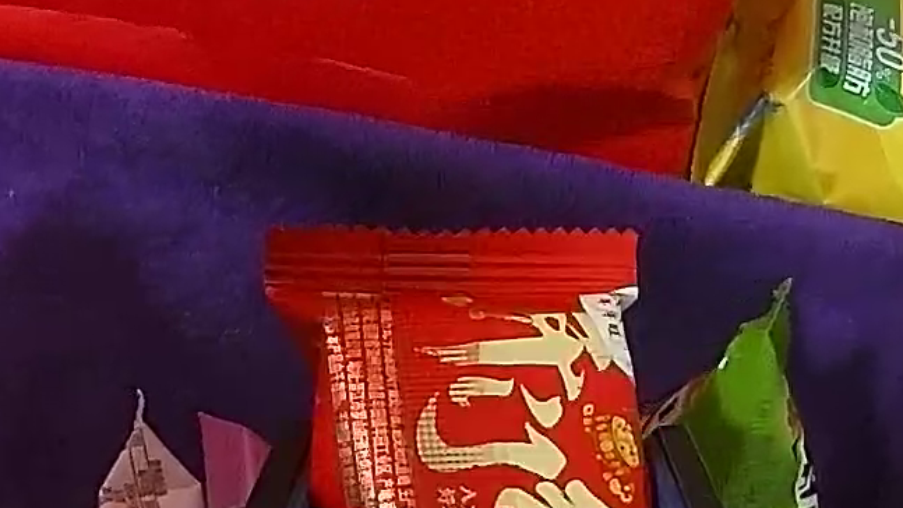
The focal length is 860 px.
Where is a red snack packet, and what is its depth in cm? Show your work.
Pixel: (480, 477)
Opposite edges: (312, 484), (644, 472)
Span in pixels = sqrt((644 - 312)^2 + (484 - 472)^2) = 332 px
True span ≈ 4.1 cm
Distance = focal length * true span / span in pixels = 860 * 4.1 / 332 = 10.6 cm
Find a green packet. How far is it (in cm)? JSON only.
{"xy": [736, 415], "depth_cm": 13.4}
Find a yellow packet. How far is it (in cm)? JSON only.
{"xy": [891, 76], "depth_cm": 19.7}
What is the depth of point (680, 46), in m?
0.163
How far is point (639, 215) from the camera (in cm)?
19.3
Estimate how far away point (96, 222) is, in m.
0.217
